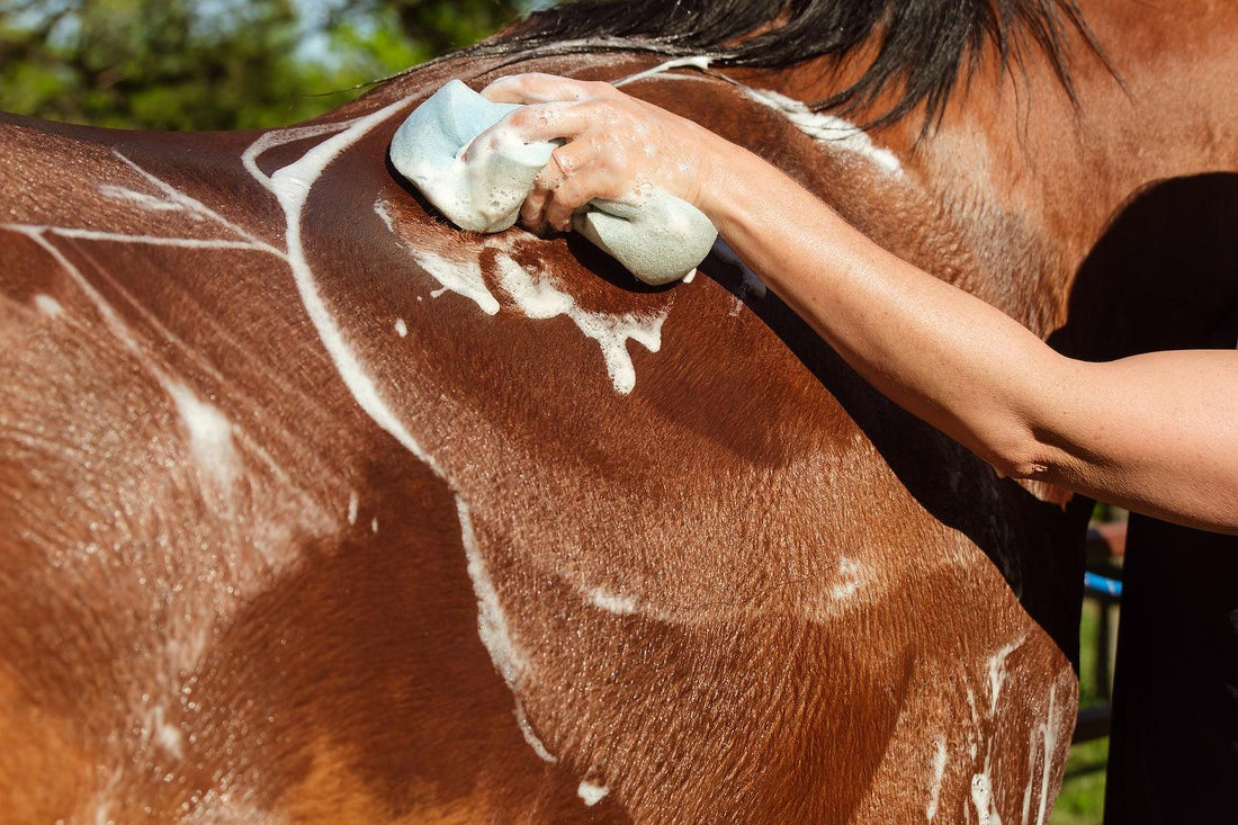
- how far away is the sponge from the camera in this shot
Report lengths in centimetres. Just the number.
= 104.3
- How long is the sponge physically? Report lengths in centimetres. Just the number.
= 20.0
